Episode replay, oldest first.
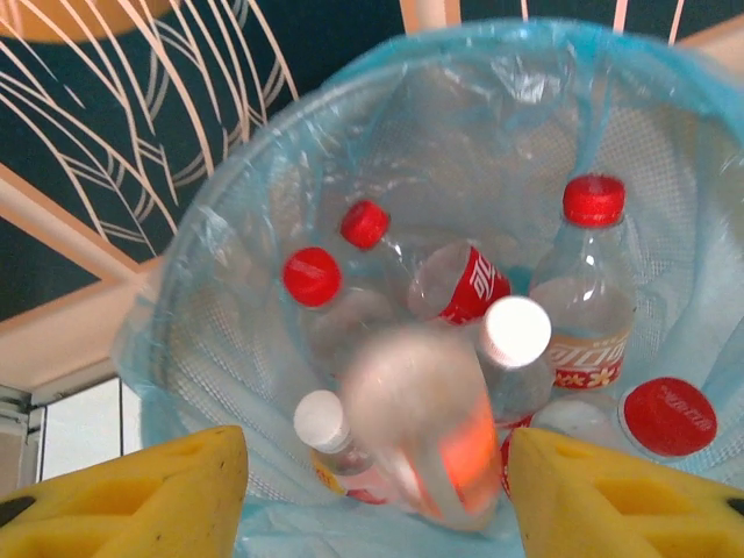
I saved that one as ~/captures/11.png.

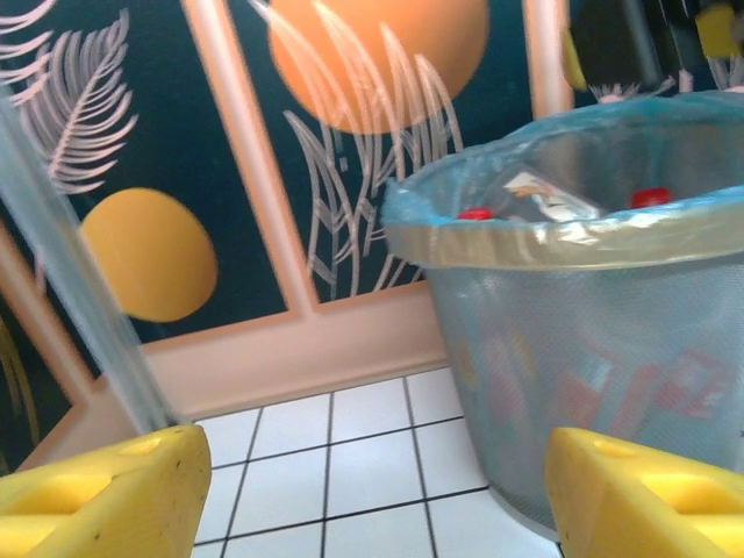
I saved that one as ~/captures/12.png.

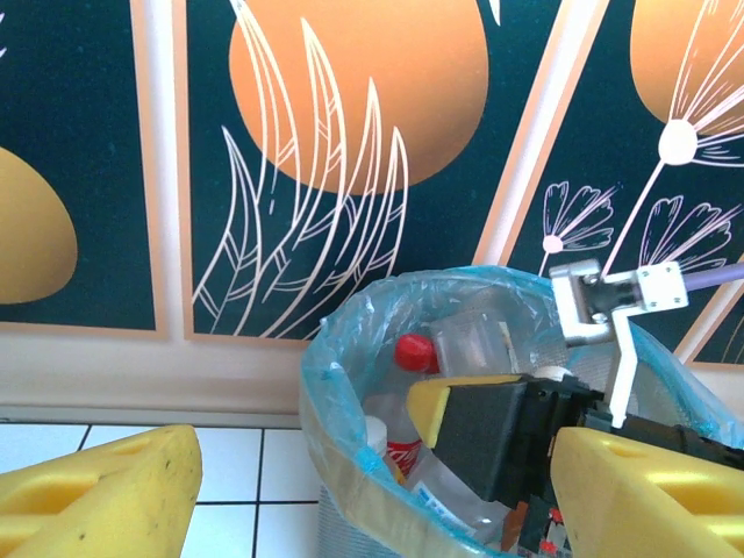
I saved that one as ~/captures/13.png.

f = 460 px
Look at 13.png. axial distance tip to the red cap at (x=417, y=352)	9.7 inches
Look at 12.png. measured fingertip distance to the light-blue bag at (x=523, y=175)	14.0 inches
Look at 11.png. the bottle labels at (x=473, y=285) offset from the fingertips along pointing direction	8.3 inches
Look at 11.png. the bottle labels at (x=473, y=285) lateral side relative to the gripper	right
